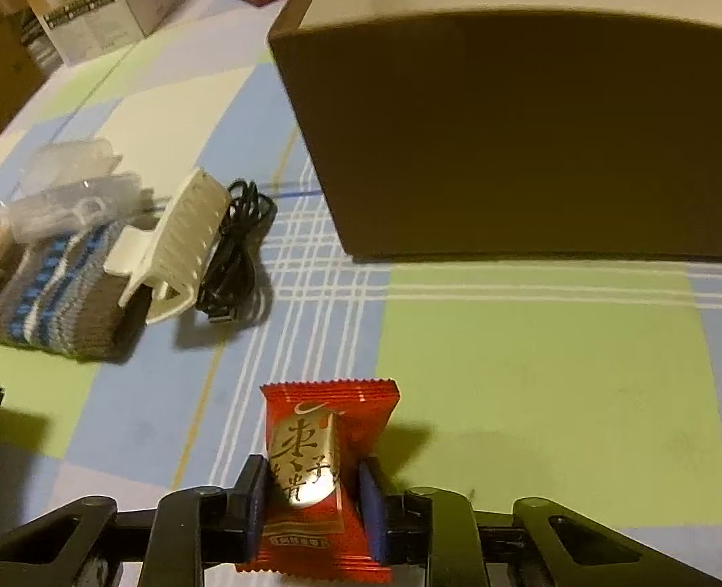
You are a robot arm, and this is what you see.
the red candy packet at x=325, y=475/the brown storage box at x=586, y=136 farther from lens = brown storage box
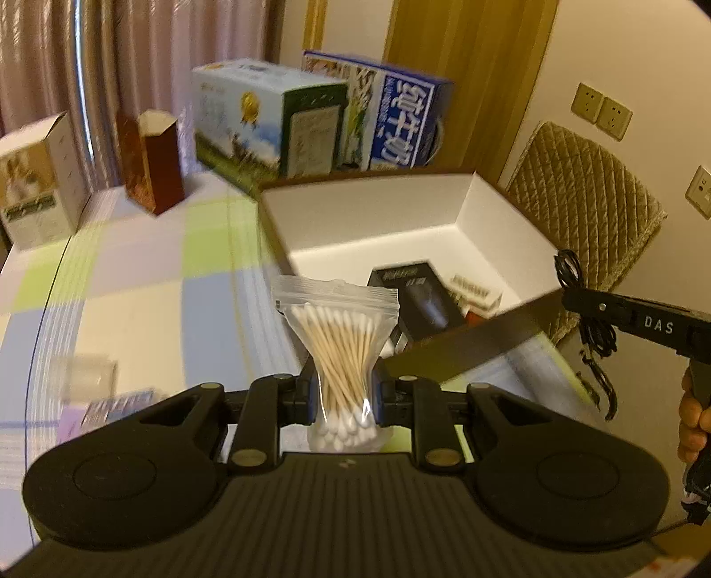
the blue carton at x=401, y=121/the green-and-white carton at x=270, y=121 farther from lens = blue carton
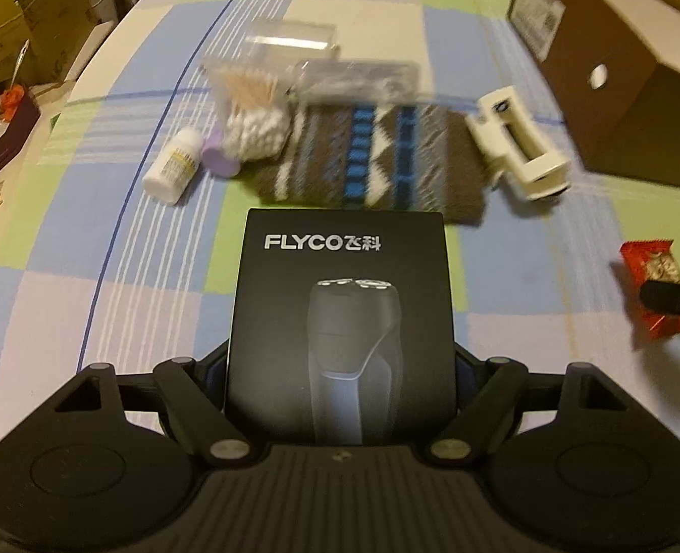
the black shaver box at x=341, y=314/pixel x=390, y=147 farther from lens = pixel x=390, y=147
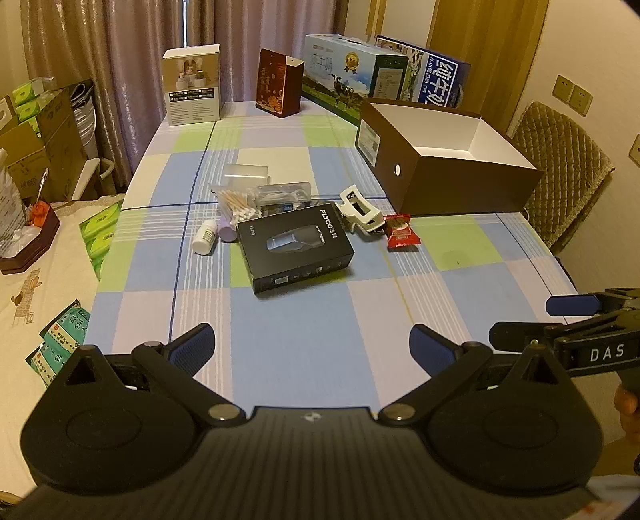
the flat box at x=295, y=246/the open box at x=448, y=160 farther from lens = open box
